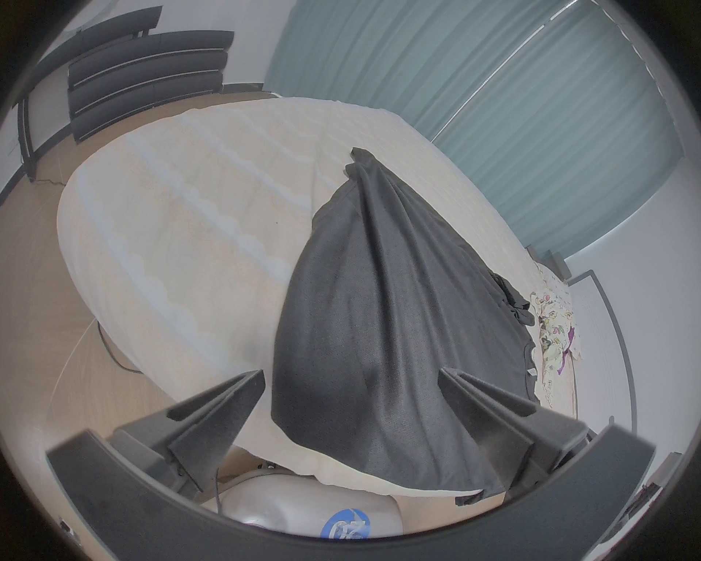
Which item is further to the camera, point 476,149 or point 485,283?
point 476,149

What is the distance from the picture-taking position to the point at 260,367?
108mm

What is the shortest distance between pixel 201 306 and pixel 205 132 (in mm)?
226

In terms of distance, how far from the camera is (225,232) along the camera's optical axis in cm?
13.5

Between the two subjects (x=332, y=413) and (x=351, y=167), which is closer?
(x=332, y=413)

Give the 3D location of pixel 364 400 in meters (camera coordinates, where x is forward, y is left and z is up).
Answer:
(0.130, -0.012, -0.092)

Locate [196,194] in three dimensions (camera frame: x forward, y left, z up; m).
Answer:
(0.134, 0.139, 0.078)

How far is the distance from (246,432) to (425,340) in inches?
6.98

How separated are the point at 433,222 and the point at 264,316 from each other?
0.982 feet

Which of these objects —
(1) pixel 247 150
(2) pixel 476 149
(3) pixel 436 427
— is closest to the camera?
(3) pixel 436 427

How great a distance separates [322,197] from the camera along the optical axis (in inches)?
8.53

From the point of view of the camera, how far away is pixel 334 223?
0.195 m

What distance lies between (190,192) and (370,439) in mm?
257

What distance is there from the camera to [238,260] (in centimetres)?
13.2

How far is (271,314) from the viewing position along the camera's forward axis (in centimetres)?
12.7

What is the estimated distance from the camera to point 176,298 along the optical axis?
0.098 metres

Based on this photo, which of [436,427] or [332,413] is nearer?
[332,413]

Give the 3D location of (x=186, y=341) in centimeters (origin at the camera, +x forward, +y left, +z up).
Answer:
(9.3, 10.2, -3.8)

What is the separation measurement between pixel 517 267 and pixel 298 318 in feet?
2.967

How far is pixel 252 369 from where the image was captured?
0.105 metres

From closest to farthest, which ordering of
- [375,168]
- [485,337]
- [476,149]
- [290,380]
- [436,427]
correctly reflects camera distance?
[290,380], [436,427], [485,337], [375,168], [476,149]

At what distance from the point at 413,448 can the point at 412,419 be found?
0.027 metres

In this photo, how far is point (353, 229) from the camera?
0.204 metres
